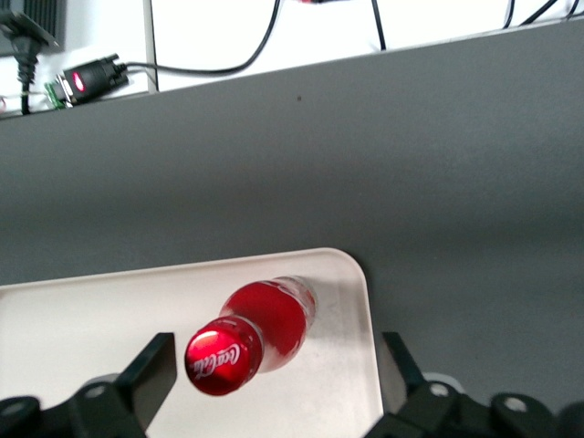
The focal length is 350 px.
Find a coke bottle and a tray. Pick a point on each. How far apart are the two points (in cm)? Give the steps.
Coke bottle: pixel (256, 335), depth ≈ 15.6 cm
Tray: pixel (71, 330), depth ≈ 33.2 cm
Gap across the image ≈ 20.4 cm
Depth gap = 33.2 - 15.6 = 17.6 cm
Total distance = sqrt(gap across the image^2 + depth gap^2) = sqrt(20.4^2 + 17.6^2) = 26.9 cm
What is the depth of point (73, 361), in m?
0.328
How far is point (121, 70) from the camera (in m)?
0.365
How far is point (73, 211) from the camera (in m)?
0.348
